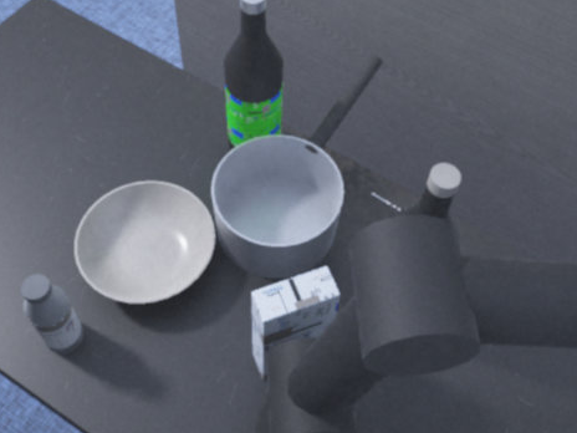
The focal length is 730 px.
Please report the distance between the lens and the box at column 292, row 311. (Unit: cm) Format: JSON
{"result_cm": 76.0}
How far away from the viewer does the pot at column 284, row 194 sit (cm)? Format: JSON
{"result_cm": 104.5}
How far do you reckon the spot at pixel column 300, row 255 is from the pot at column 284, row 194 (cm)? Format: JSON
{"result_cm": 13.8}
What is the distance between the camera and the bottle at column 253, row 75 (cm)? Format: JSON
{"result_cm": 90.2}
